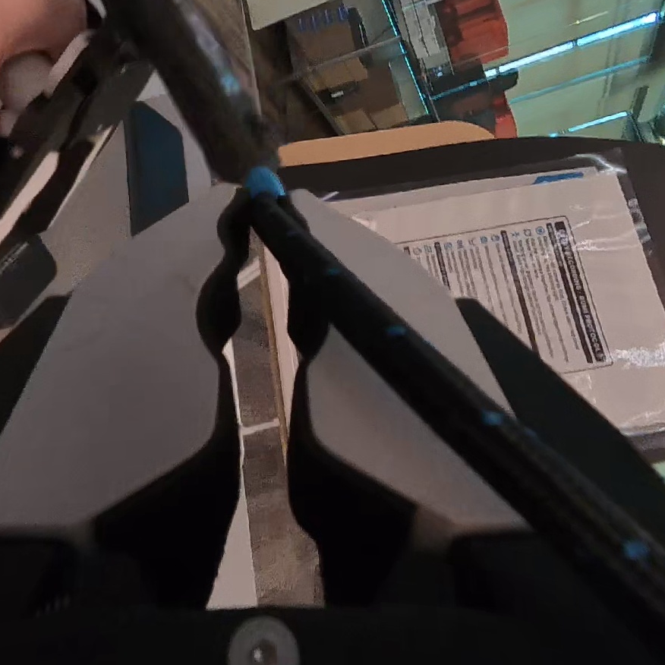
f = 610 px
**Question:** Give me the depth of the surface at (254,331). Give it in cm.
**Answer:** Its depth is about 242.0 cm.

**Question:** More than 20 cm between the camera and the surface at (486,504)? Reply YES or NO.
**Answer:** NO

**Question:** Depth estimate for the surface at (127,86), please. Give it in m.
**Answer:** 0.273 m or so.

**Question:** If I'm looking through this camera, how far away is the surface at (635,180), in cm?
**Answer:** The depth is 60.2 cm.

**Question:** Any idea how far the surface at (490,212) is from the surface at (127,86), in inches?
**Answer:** My estimate is 13.9 in.

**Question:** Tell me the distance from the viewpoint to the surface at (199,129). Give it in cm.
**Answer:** The surface at (199,129) sits about 26.0 cm away.

